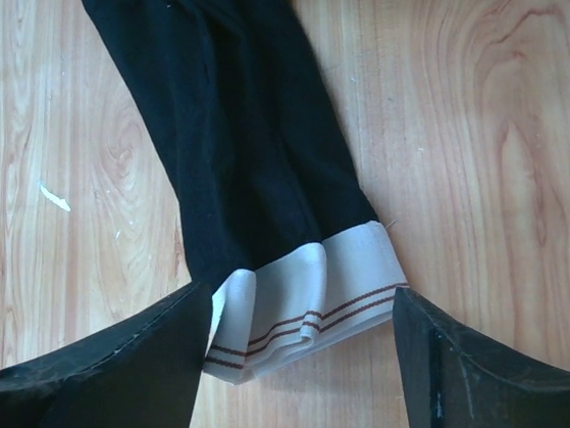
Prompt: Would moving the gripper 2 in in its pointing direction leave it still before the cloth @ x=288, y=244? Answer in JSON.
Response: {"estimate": false}

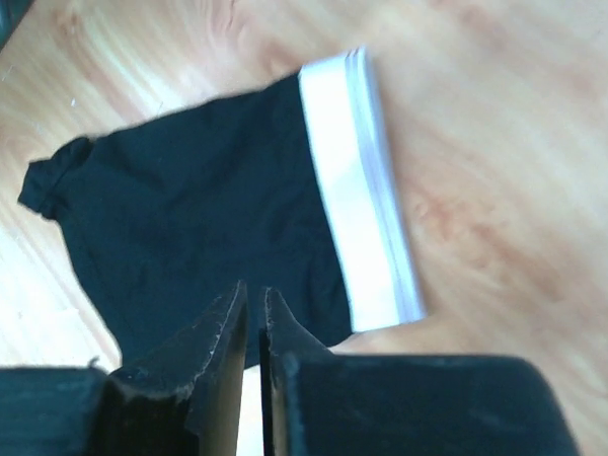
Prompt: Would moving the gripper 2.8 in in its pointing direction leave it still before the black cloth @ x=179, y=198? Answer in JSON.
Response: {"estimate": true}

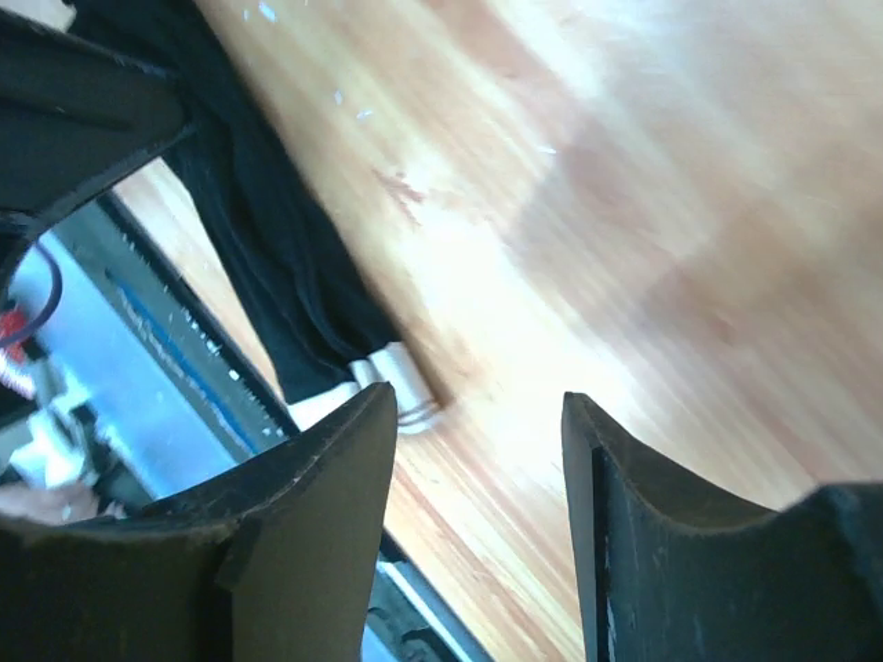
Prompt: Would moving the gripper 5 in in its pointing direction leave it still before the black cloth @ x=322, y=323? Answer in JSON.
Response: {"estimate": false}

